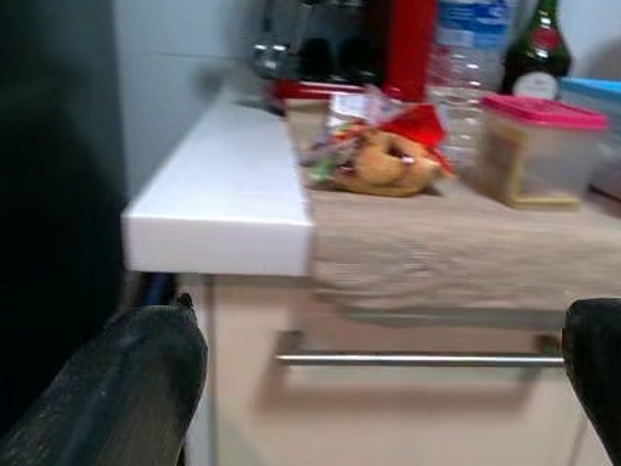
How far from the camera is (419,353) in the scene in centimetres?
37.9

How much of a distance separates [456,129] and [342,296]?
222 millimetres

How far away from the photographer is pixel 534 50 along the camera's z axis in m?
0.77

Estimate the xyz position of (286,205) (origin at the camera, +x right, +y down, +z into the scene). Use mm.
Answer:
(-15, -16, 362)

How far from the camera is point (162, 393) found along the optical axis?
0.08 m

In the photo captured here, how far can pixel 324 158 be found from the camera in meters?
0.41

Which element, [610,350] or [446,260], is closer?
[610,350]

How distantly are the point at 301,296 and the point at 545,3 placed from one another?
62.2 cm

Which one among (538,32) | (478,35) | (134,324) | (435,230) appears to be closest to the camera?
(134,324)

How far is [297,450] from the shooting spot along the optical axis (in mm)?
410

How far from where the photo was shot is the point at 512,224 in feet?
1.16

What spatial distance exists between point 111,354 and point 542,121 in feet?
1.19

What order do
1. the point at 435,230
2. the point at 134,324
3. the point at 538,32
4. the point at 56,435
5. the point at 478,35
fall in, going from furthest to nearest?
the point at 538,32 → the point at 478,35 → the point at 435,230 → the point at 134,324 → the point at 56,435

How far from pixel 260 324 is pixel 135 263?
0.08 m

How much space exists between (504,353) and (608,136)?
0.590 feet

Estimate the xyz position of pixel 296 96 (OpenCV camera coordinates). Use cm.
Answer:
(-1.7, -16.4, 71.9)

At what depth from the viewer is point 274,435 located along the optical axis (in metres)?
0.40

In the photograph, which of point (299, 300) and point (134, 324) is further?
point (299, 300)

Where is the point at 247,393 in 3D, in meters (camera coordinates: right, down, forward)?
(-0.041, 0.106, 0.384)

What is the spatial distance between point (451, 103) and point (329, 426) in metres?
0.28

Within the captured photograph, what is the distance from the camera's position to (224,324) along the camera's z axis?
360mm

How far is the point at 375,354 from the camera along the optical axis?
14.72 inches

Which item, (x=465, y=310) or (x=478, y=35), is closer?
(x=465, y=310)
